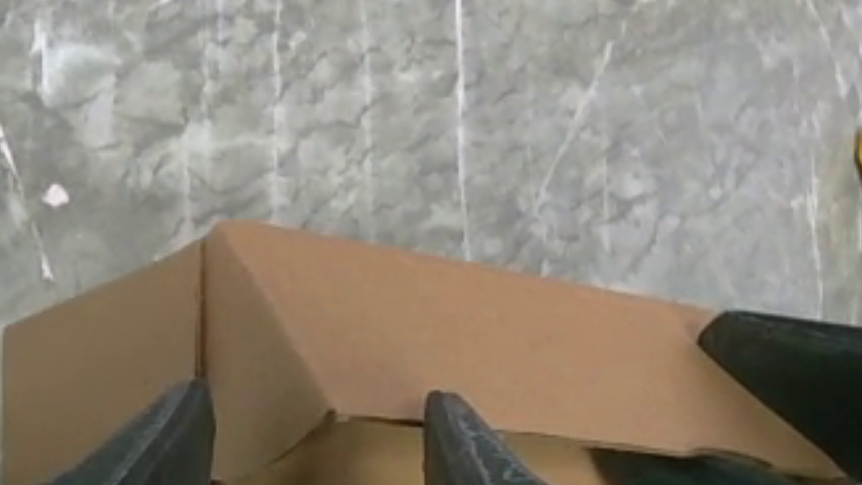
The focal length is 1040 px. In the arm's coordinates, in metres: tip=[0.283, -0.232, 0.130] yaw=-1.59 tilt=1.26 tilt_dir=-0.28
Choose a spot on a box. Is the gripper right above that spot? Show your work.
Box: at (320, 341)
Going straight down, the gripper lands at: (301, 414)
Offset right in the image ≈ 0.005 m
Offset up in the image ≈ 0.012 m
Image right, in the arm's axes = (cos(yaw), sin(yaw)) = (cos(-1.59), sin(-1.59)) = (-0.019, -1.000)
Image up, in the arm's axes = (-sin(yaw), cos(yaw)) = (1.000, -0.019)
Move = offset right × image right + offset up × image up = 0.005 × (-0.019, -1.000) + 0.012 × (1.000, -0.019) = (0.012, -0.005) m
Target = tip + move = (0.283, -0.232) + (0.012, -0.005) = (0.295, -0.237) m
Length of the move = √(0.012² + (-0.005)²) = 0.013 m
Lined up (within 0.02 m)? 0.013 < 0.02, so yes
